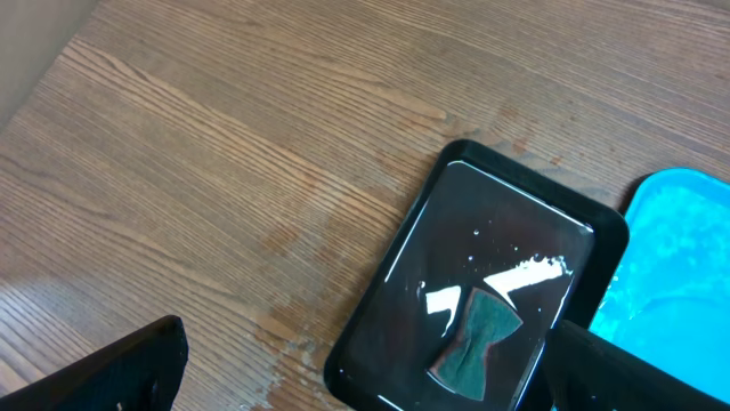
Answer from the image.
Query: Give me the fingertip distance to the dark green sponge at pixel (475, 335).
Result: 301 mm
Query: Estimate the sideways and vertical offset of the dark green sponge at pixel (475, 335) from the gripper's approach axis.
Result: Right by 106 mm; down by 200 mm
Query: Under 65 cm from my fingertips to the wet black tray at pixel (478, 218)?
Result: Yes
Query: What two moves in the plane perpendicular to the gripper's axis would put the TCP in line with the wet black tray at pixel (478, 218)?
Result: Right by 116 mm; down by 108 mm
